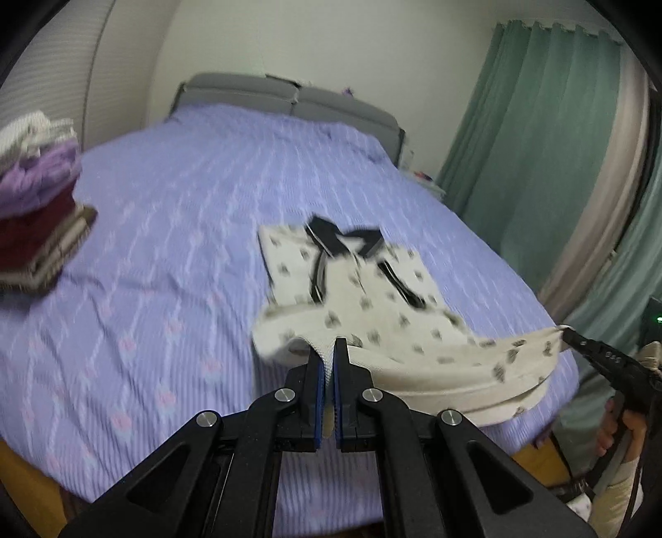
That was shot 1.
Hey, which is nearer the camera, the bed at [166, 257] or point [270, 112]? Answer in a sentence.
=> Pretty sure it's the bed at [166, 257].
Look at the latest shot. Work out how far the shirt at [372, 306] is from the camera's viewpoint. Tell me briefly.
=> Somewhere near 37.5 centimeters.
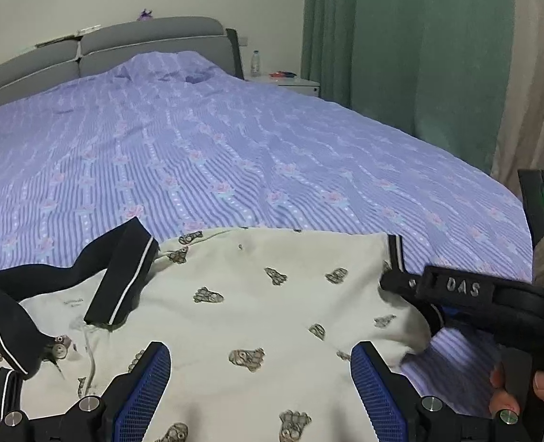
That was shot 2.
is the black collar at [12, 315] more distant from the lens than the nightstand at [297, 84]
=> no
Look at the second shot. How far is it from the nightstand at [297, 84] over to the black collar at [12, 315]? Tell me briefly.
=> Somewhere around 204.5 centimeters.
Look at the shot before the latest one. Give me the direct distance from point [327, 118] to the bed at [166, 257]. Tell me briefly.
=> Close to 174.6 centimeters.
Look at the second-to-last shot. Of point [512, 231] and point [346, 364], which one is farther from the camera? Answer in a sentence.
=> Point [512, 231] is the more distant one.
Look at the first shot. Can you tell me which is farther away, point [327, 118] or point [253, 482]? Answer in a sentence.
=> Point [327, 118] is the farther one.
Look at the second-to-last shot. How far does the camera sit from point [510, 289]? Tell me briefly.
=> 60.3 centimeters.
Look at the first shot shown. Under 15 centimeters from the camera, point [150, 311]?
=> no
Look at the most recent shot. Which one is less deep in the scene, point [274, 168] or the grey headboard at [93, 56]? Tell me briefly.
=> Point [274, 168], it seems.
